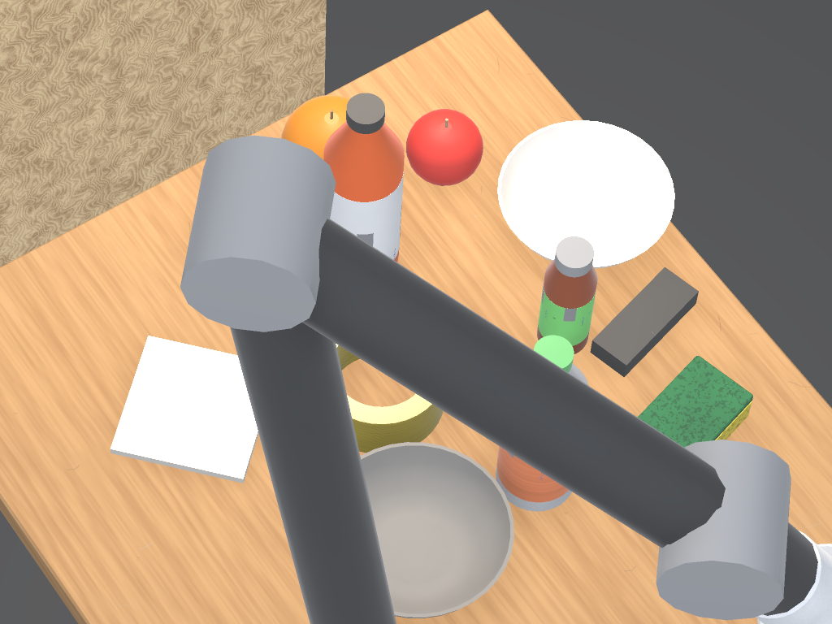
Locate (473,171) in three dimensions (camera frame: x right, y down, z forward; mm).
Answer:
(48, -118, 2481)

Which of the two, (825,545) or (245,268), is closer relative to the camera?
(245,268)

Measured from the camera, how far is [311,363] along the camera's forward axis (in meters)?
1.590

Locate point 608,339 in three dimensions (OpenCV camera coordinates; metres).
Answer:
(0.156, 0.022, 2.408)

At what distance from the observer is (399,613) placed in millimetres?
2249

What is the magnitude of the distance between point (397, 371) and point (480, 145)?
3.121ft

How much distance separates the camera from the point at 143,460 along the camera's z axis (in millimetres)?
2354

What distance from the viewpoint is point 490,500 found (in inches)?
91.24

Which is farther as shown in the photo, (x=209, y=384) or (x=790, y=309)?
(x=790, y=309)

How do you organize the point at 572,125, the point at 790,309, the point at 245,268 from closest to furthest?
1. the point at 245,268
2. the point at 572,125
3. the point at 790,309

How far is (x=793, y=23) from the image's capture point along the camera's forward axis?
346.1 centimetres

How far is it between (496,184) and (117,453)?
0.405 meters

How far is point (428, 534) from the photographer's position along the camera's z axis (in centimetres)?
232.4

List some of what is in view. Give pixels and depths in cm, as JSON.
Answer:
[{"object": "bottle", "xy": [367, 175], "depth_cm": 232.3}]

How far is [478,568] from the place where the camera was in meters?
2.301

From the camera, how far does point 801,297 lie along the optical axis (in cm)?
326.1

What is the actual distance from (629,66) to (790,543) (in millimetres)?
1823

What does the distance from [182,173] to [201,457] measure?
278 mm
